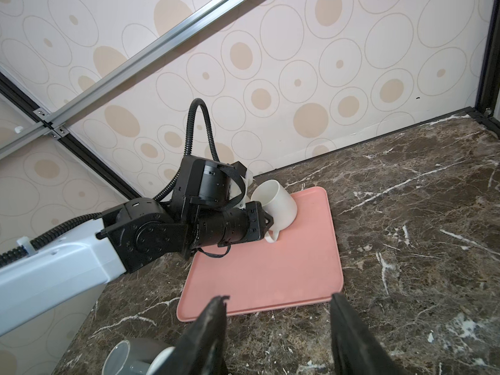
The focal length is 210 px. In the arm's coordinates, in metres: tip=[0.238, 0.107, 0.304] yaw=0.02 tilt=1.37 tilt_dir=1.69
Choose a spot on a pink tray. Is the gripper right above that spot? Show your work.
Pink tray: pixel (270, 269)
Going straight down, the gripper lands: below the picture
Error right in the picture ≈ -0.146 m
Error up in the picture ≈ 0.200 m
Picture right, in the arm's axes = (cos(yaw), sin(yaw)) = (cos(0.02), sin(0.02)) = (1.000, 0.020)
Picture up, in the arm's axes = (-sin(yaw), cos(yaw)) = (-0.020, 1.000)
Move = error right × picture right + error up × picture up = -0.146 × (1.000, 0.020) + 0.200 × (-0.020, 1.000) = (-0.150, 0.197) m
Goal = tip + move = (0.238, 0.107) + (-0.150, 0.197) = (0.088, 0.304) m
Distance to move = √((-0.150)² + 0.197²) = 0.248 m
Lined up (within 0.02 m)? 0.248 ≥ 0.02, so no
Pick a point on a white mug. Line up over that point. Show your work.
White mug: pixel (276, 206)
Going straight down, the gripper lands: below the picture
Error right in the picture ≈ -0.101 m
Error up in the picture ≈ 0.302 m
Picture right, in the arm's axes = (cos(yaw), sin(yaw)) = (cos(0.02), sin(0.02)) = (1.000, 0.020)
Picture up, in the arm's axes = (-sin(yaw), cos(yaw)) = (-0.020, 1.000)
Move = error right × picture right + error up × picture up = -0.101 × (1.000, 0.020) + 0.302 × (-0.020, 1.000) = (-0.107, 0.300) m
Goal = tip + move = (0.238, 0.107) + (-0.107, 0.300) = (0.131, 0.407) m
Distance to move = √((-0.107)² + 0.300²) = 0.319 m
Already lined up (within 0.02 m)? 0.319 ≥ 0.02, so no
